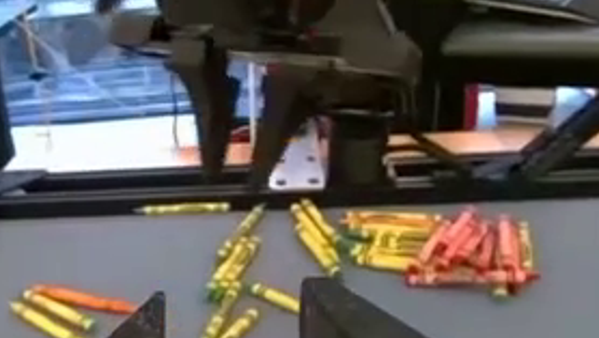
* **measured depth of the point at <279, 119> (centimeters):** 40.3
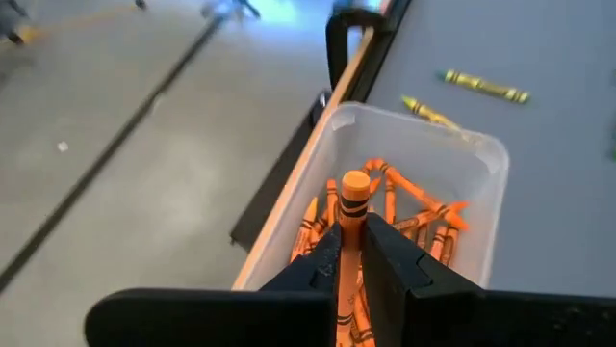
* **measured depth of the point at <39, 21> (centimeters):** 214.2
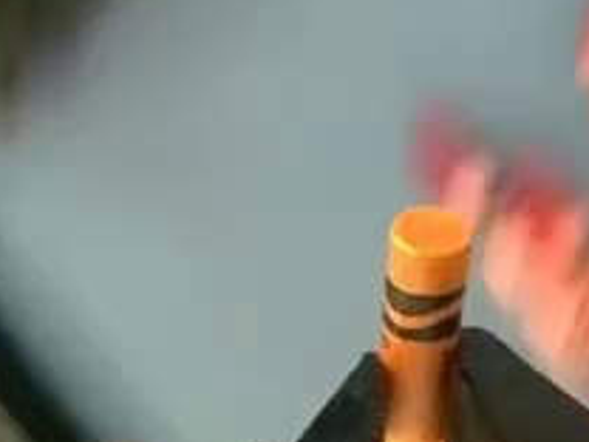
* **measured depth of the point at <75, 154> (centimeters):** 19.3
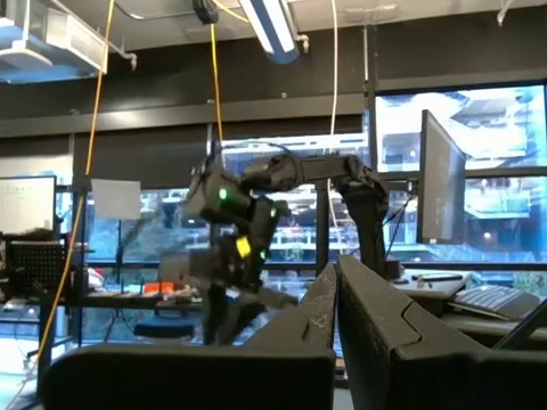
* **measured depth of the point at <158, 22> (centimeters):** 323.8
